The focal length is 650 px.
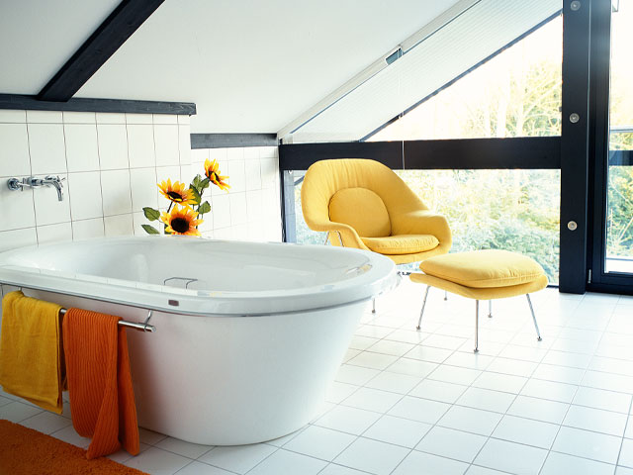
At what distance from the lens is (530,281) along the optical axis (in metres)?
3.07

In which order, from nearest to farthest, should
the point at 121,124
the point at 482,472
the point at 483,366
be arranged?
the point at 482,472 < the point at 483,366 < the point at 121,124

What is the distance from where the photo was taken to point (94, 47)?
9.34 feet

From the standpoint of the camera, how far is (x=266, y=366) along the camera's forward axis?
2.08m

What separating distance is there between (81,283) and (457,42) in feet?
9.40

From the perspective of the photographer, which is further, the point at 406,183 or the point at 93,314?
the point at 406,183

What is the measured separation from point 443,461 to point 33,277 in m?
1.62

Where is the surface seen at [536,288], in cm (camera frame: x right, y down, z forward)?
(106, 24, 310)

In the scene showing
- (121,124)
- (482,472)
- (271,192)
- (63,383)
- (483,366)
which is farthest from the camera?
(271,192)

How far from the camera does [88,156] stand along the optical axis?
338 centimetres

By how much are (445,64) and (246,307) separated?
2.77 meters

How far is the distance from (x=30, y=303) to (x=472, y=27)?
3.03 m

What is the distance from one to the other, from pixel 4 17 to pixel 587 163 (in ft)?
10.2

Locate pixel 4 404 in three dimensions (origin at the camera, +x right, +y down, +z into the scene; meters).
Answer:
(-1.29, 0.69, 2.67)

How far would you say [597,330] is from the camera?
3.28 meters

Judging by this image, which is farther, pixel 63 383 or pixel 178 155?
pixel 178 155

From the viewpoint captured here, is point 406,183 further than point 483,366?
Yes

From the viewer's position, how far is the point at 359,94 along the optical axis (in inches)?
178

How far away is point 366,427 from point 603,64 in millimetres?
2648

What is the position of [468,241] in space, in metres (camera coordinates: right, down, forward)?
(1.01, 0.03, 4.30)

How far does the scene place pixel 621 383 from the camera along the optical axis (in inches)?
103

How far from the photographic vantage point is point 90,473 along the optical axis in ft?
6.72

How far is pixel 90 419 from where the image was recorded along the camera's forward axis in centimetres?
225
